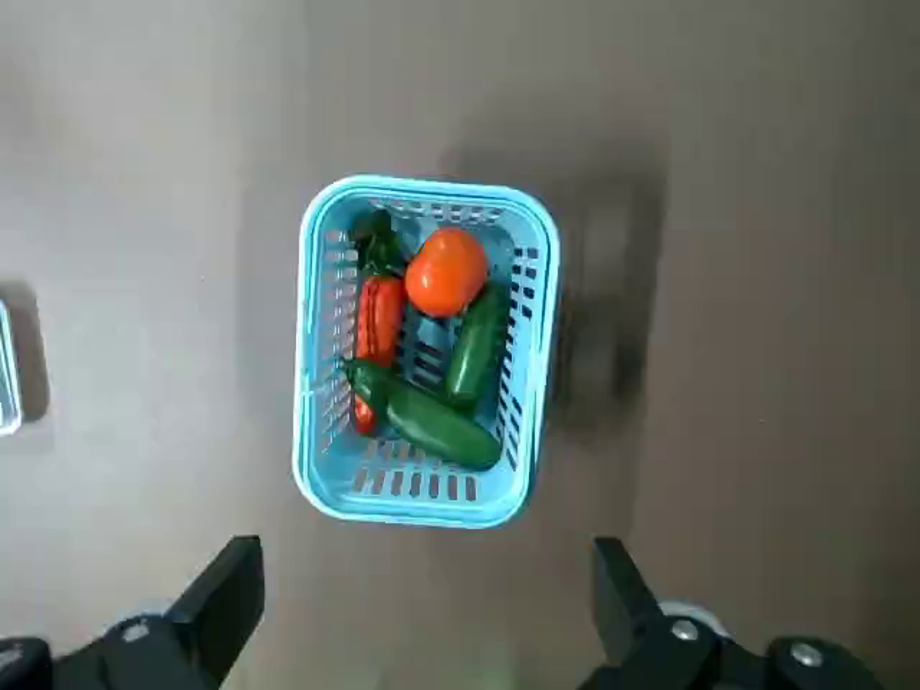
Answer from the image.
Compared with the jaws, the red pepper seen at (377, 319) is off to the left.
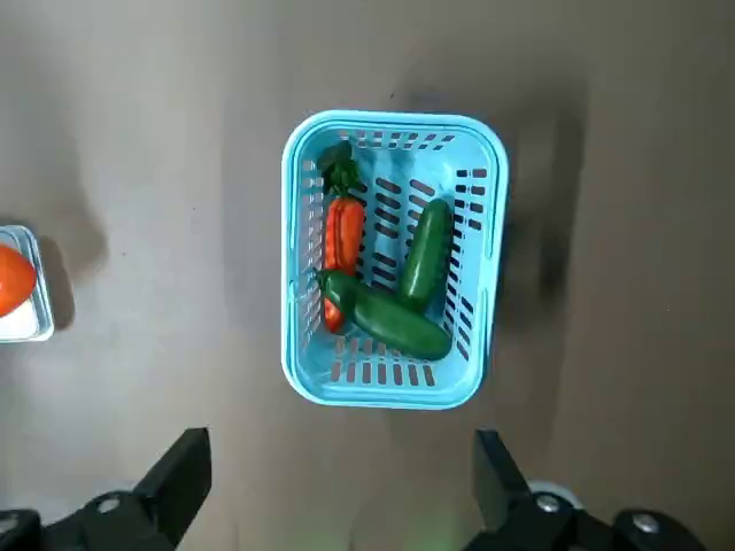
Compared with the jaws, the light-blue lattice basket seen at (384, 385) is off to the right.
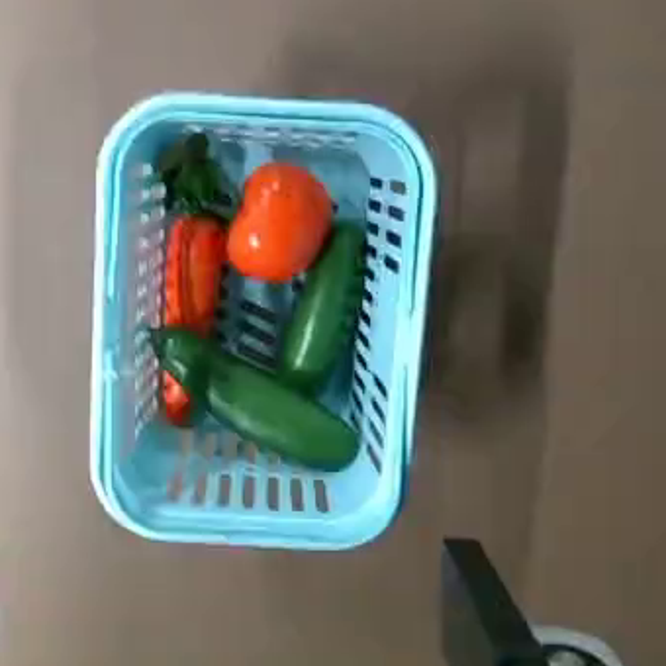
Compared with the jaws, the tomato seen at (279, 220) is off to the right.
